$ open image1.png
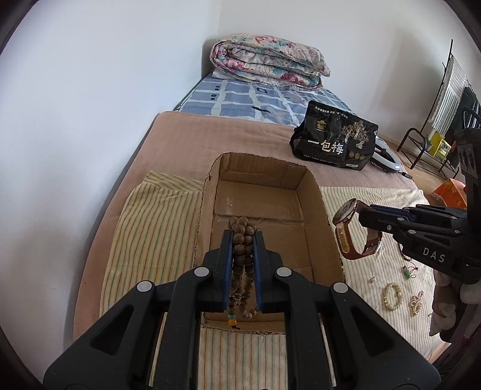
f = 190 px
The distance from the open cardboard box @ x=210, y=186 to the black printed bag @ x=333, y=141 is 33.3 centimetres.
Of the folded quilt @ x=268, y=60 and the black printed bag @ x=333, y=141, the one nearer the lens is the black printed bag.
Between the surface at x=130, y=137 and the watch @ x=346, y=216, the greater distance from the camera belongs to the surface at x=130, y=137.
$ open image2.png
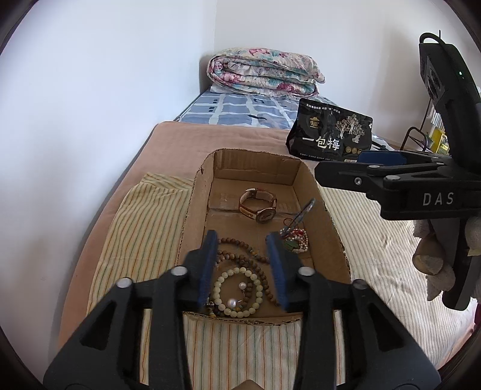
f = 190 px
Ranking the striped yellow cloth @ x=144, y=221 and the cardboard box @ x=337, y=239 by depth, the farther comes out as the striped yellow cloth.
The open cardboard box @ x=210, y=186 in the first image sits 28.0 centimetres from the camera.
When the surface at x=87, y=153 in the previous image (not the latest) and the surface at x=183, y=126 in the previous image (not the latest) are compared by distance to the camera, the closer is the surface at x=87, y=153 in the previous image (not the latest).
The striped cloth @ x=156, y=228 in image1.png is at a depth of 25.6 centimetres.
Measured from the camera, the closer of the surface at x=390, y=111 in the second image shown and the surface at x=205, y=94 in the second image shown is the surface at x=205, y=94 in the second image shown.
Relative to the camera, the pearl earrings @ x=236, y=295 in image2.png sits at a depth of 18.5 centimetres.
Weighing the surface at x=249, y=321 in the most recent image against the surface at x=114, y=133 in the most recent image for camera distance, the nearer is the surface at x=249, y=321 in the most recent image.
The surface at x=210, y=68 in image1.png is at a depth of 105.0 centimetres.
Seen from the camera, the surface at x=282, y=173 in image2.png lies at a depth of 33.7 centimetres.
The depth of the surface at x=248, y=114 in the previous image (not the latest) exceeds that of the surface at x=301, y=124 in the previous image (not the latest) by 20.1 centimetres.
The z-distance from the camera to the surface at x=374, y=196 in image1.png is 39.2 centimetres.
